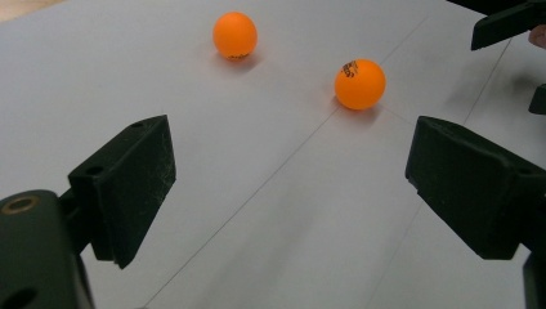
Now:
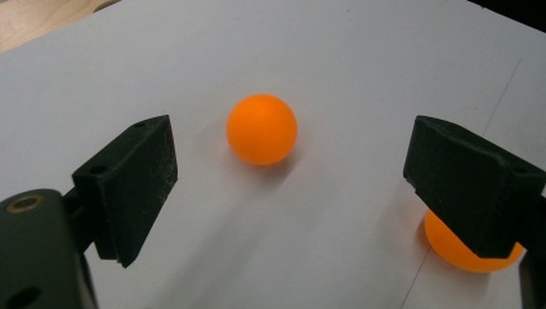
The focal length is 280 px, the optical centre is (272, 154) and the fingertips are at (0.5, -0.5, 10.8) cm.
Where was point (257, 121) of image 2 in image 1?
[230, 24]
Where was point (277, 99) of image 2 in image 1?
[242, 14]
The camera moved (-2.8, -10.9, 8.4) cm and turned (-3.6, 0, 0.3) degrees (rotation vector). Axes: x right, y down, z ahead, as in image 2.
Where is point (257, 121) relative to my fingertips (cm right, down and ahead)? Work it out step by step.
Same point in image 1: (230, 24)
Lens distortion: small
With the camera's turn undone = (230, 24) rotated by (3.6, 0, -0.3) degrees = (228, 2)
Parallax in y = 2 - 121 = -119 px
Pixels from centre = 2 - 154 = -152 px
Depth = (focal length · move down - pixels from centre · move ahead) / parallax = (280 · (-10.9) - (-152) · 8.4) / (-119) = (-3052 - (-1276.8)) / (-119) = -1775.2 / (-119) = 14.9 cm
Right of the camera = (x - centre x) · depth / focal length = (257 - 272) · 14.9 / 280 = -0.8 cm
Down from the camera = (y - centre y) · depth / focal length = (121 - 154) · 14.9 / 280 = -1.8 cm
From the fingertips = (right, down, depth) - fingertips = (-0.8, -1.8, 14.9) - (0.5, -0.5, 10.8) = (-1.3, -1.3, 4.1) cm
Is that point where the fingertips would close? no
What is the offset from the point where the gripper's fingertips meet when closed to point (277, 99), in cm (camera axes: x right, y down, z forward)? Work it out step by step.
Same point in image 1: (242, 14)
Lens distortion: small
With the camera's turn undone = (242, 14) rotated by (3.6, 0, -0.3) degrees = (240, -9)
Parallax in y = -9 - 99 = -108 px
Pixels from centre = -9 - 154 = -163 px
Depth = (focal length · move down - pixels from centre · move ahead) / parallax = (280 · (-10.9) - (-163) · 8.4) / (-108) = (-3052 - (-1369.2)) / (-108) = -1682.8 / (-108) = 15.6 cm
Right of the camera = (x - centre x) · depth / focal length = (277 - 272) · 15.6 / 280 = 0.3 cm
Down from the camera = (y - centre y) · depth / focal length = (99 - 154) · 15.6 / 280 = -3.1 cm
From the fingertips = (right, down, depth) - fingertips = (0.3, -3.1, 15.6) - (0.5, -0.5, 10.8) = (-0.2, -2.6, 4.8) cm
Is that point where the fingertips would close? no
